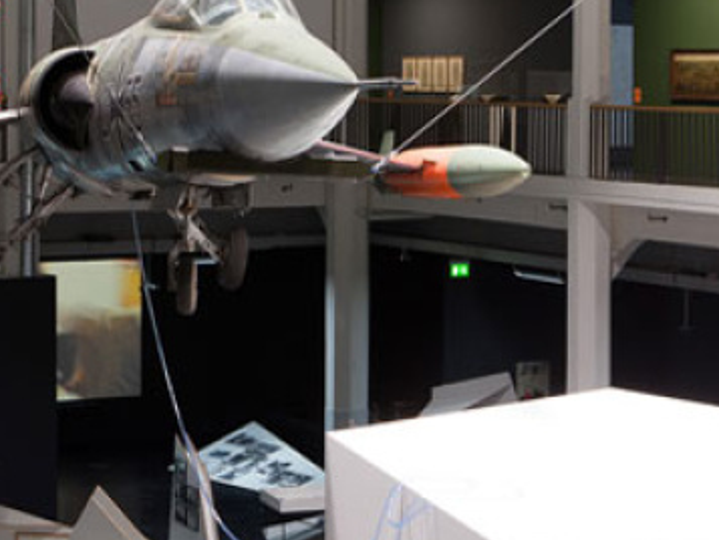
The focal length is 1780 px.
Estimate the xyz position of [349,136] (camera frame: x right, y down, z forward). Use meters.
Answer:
(-0.14, -1.88, 24.94)

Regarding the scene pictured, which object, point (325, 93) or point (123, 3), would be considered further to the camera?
point (123, 3)

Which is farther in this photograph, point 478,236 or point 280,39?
point 478,236

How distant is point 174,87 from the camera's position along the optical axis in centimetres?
1193

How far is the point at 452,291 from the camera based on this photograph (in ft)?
95.0

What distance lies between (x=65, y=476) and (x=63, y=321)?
296cm

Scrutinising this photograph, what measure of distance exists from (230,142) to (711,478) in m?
3.69

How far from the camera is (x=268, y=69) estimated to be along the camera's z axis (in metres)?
11.1

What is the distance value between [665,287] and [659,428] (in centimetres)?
1402

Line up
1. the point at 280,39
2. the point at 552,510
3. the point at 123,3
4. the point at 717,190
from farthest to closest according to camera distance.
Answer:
the point at 123,3 > the point at 717,190 > the point at 280,39 > the point at 552,510

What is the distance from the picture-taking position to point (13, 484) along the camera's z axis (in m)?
22.8

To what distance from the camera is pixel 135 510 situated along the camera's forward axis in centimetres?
2345

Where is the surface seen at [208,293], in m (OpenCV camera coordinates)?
(-2.43, 0.37, 28.64)

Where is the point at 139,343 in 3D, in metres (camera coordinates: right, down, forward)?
(-3.47, 1.16, 28.10)

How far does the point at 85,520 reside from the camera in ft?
41.2

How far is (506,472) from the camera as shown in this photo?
10364 mm

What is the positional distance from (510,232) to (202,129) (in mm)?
15600

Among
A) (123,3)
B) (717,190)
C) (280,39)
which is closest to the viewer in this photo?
(280,39)

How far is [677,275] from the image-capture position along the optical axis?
2432 centimetres

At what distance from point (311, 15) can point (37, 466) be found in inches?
291

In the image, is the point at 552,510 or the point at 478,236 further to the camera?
the point at 478,236

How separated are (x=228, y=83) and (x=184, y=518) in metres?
8.91

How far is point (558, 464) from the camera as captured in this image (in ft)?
34.7
